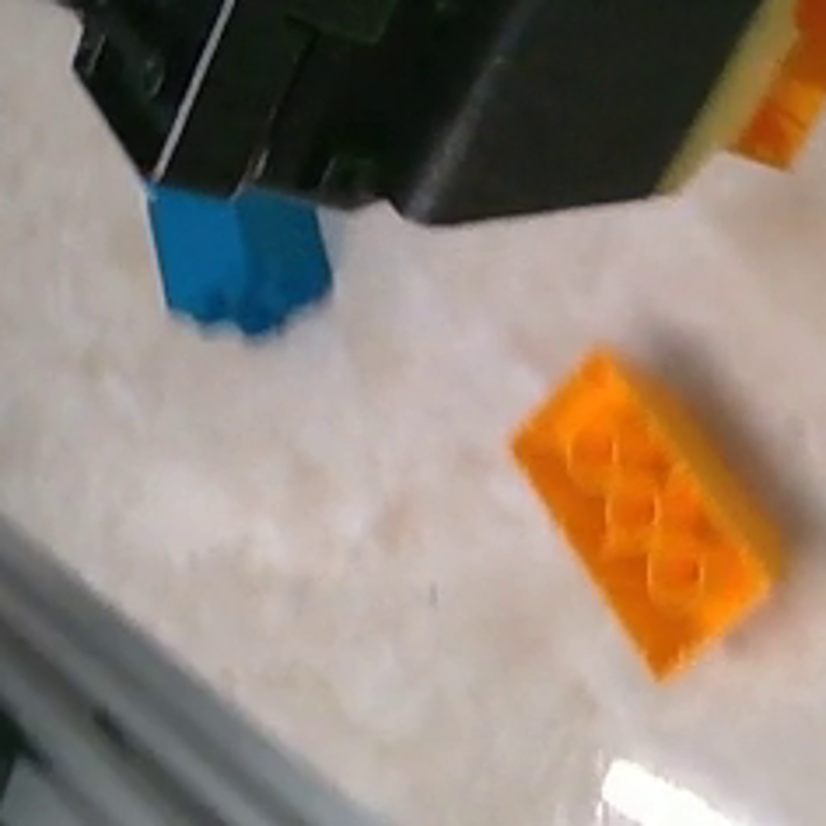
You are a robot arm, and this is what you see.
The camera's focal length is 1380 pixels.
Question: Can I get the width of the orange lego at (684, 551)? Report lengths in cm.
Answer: 3.4 cm.

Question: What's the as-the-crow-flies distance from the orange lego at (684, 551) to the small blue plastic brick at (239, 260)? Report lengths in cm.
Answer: 14.3 cm.

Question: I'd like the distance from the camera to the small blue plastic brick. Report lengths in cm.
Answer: 34.7 cm.

